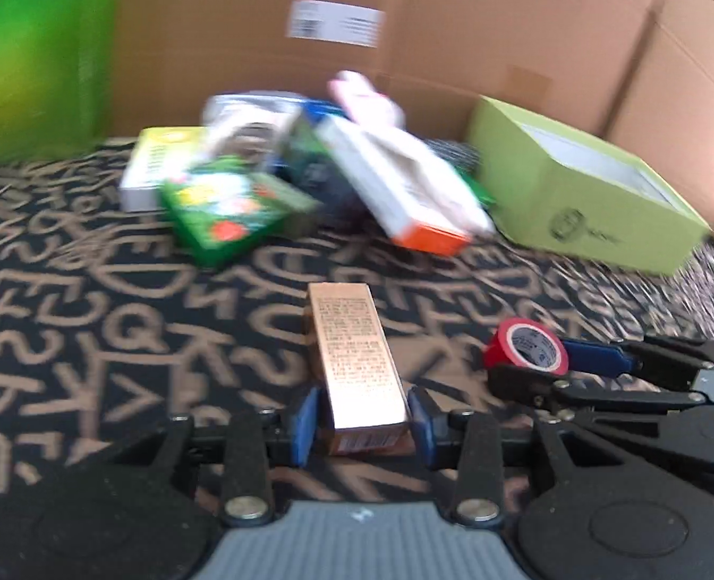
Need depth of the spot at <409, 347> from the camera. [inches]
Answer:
8.4 inches.
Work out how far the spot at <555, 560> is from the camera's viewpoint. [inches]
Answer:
1.7 inches.
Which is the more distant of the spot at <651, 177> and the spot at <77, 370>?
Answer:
The spot at <651, 177>.
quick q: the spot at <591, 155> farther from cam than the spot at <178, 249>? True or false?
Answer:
True.
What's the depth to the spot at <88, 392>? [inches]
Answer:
5.6 inches.
